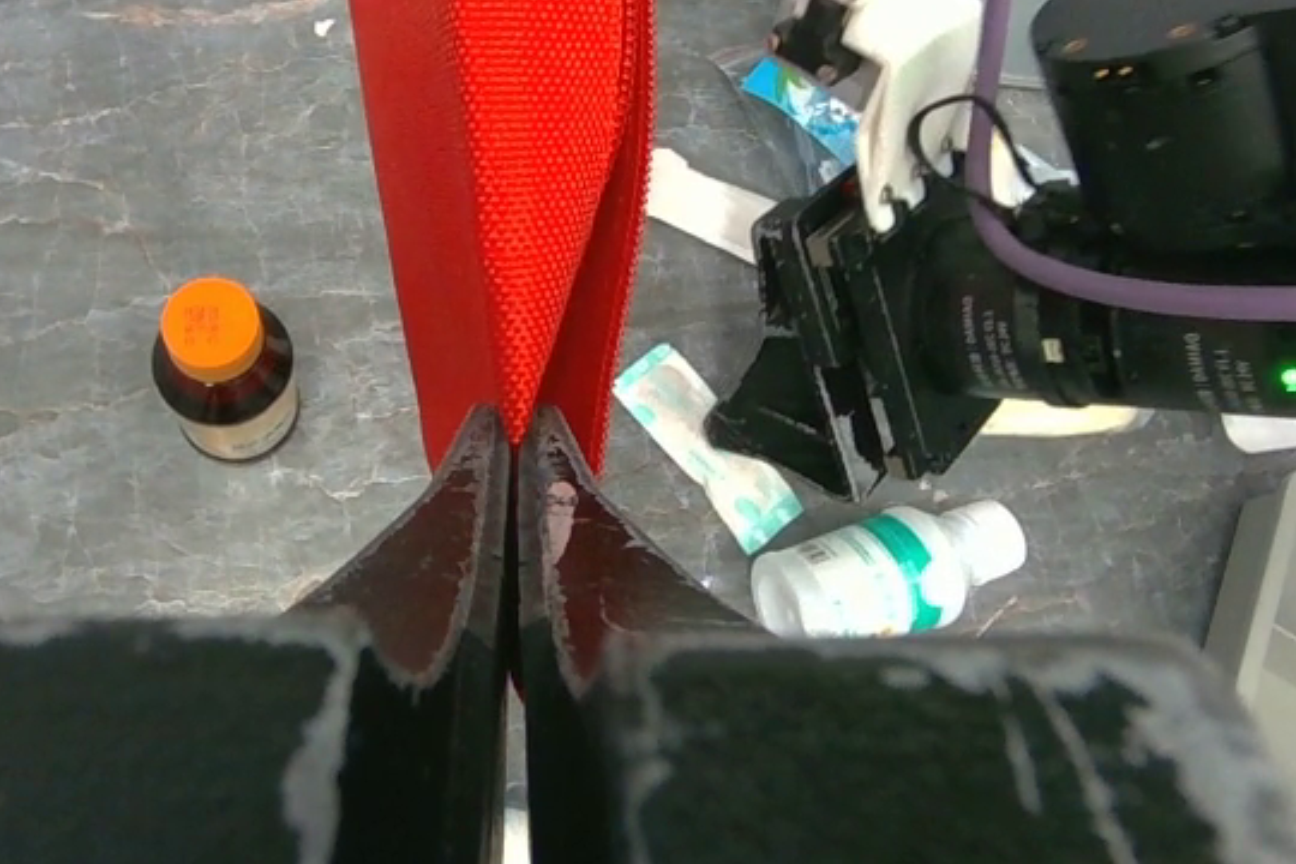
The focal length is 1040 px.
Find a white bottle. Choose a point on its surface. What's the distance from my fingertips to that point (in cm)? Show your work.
Where the fingertips would meet: at (516, 431), depth ~ 14.9 cm
White bottle: at (877, 579), depth ~ 36.6 cm
Ahead = object depth - fingertip depth = 36.6 - 14.9 = 21.7 cm
Right of the fingertips ~ 12.5 cm
Down from the fingertips ~ 8.0 cm
Total distance = sqrt(ahead**2 + right**2 + down**2) = sqrt(21.7**2 + 12.5**2 + 8.0**2) = 26.3 cm
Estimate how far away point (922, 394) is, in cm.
31.1
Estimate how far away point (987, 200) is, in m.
0.296
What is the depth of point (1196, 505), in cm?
44.8
